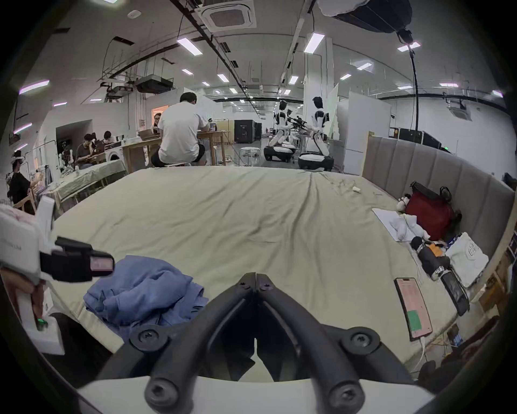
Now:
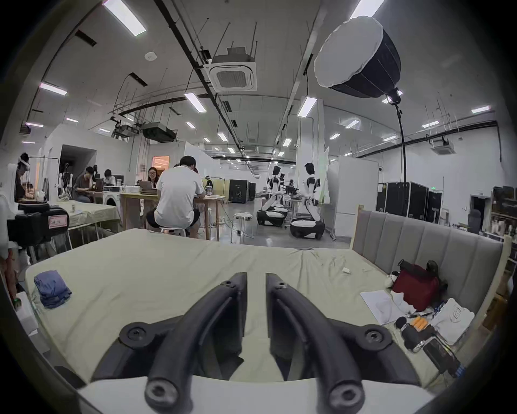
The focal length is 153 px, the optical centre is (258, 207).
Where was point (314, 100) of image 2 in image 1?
[321, 36]
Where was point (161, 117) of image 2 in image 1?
[154, 69]
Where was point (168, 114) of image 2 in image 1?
[161, 65]
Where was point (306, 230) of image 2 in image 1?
[315, 164]
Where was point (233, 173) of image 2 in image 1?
[237, 114]
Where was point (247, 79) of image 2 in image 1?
[244, 17]
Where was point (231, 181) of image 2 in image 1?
[236, 121]
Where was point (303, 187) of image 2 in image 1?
[311, 121]
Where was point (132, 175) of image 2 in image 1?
[132, 131]
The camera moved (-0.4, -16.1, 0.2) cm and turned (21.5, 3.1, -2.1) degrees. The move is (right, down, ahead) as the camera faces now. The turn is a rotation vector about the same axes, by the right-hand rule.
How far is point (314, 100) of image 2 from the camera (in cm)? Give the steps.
In image 1: (321, 36)
Lens distortion: too large to triangulate
Depth by eye ≈ 321.2 cm
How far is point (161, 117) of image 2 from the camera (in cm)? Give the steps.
In image 1: (154, 69)
Lens distortion: too large to triangulate
Depth by eye ≈ 590.0 cm
